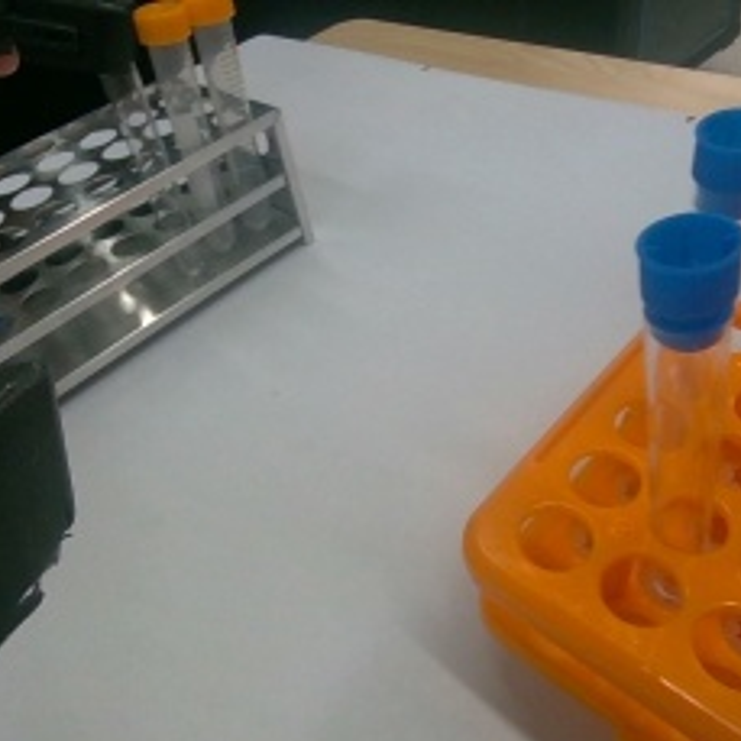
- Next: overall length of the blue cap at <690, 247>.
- That's around 0.9 inches.
